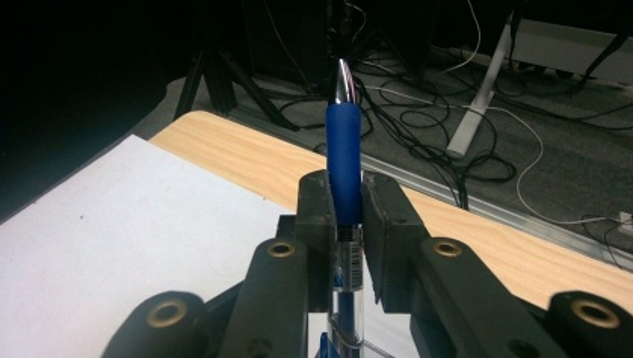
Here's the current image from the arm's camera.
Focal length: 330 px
**Where along the depth axis is the blue pen at (x=342, y=150), counting from the camera? Measure in millimetres.**
~98 mm

**Tell which is farther away: the spot at (x=278, y=331) or the spot at (x=112, y=308).**
The spot at (x=112, y=308)

**Tell me the distance between the camera and the spot at (x=475, y=41). Measure in millimetres.**
~1556 mm

**For the log: distance between the spot at (x=86, y=209) and the blue pen at (x=342, y=150)? Measure in millimetres.**
~326 mm

**Where along the depth axis is the spot at (x=266, y=198), counting from the camera? Measure in millimetres.**
~353 mm

**The spot at (x=443, y=224) is how far from the camera? Measure in millimetres.**
~323 mm

